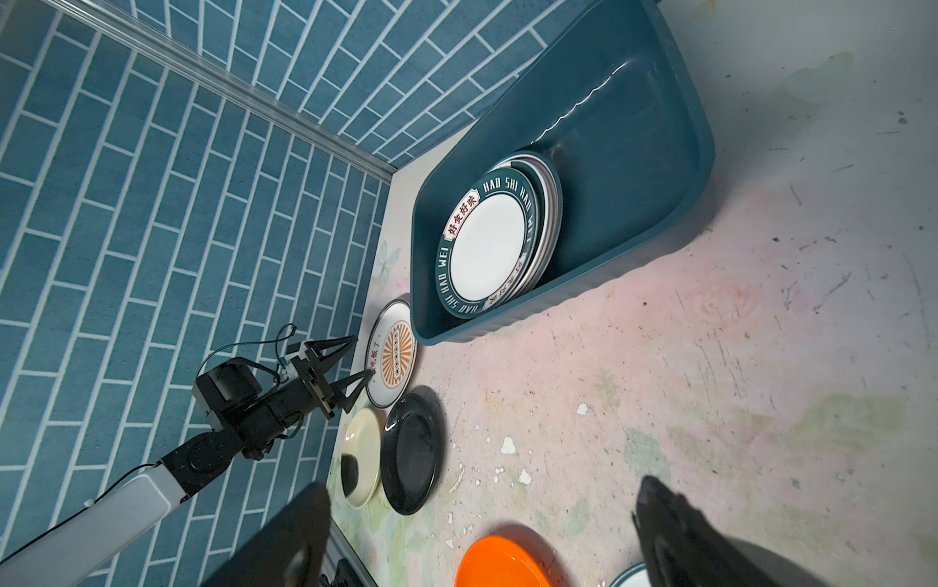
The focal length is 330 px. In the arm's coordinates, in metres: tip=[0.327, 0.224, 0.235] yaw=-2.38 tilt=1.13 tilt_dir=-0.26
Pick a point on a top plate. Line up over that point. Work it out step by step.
Top plate: at (490, 233)
Spot straight below the gripper: (707, 475)
Gap right in the picture ≈ -0.173 m
Gap up in the picture ≈ 0.267 m
Picture right, in the arm's axes = (cos(yaw), sin(yaw)) = (cos(-2.38), sin(-2.38)) = (-0.724, -0.690)
Picture up, in the arm's axes = (-sin(yaw), cos(yaw)) = (0.690, -0.724)
Move = gap right · picture right + gap up · picture up = -0.173 · (-0.724, -0.690) + 0.267 · (0.690, -0.724) = (0.309, -0.074) m
New position = tip + move = (0.327, 0.224) + (0.309, -0.074) = (0.636, 0.150) m
Distance to move = √(0.309² + (-0.074)²) = 0.318 m
Lined up before the move (within 0.02 m)? 0.318 ≥ 0.02, so no
